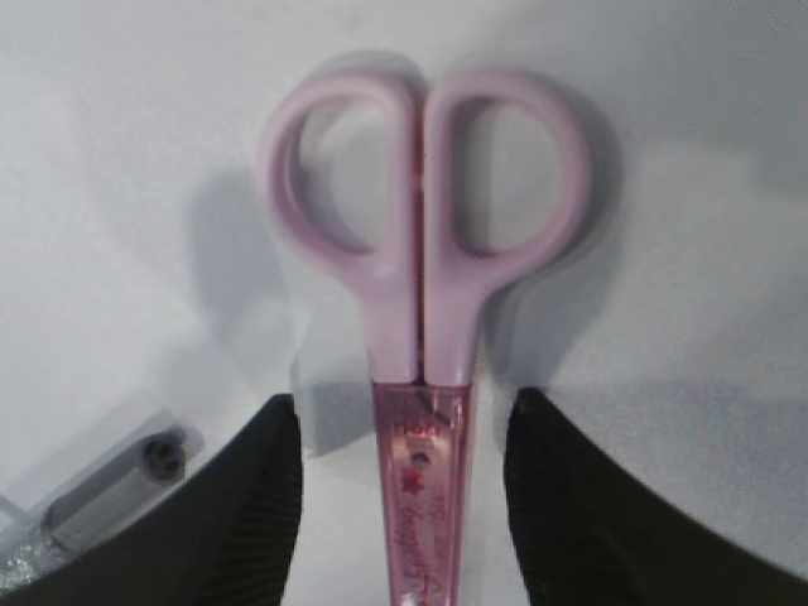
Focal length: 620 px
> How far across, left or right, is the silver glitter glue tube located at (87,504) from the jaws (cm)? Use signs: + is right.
-6.5
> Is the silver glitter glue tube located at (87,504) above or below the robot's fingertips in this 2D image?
below
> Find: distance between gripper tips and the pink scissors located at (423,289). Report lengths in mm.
26
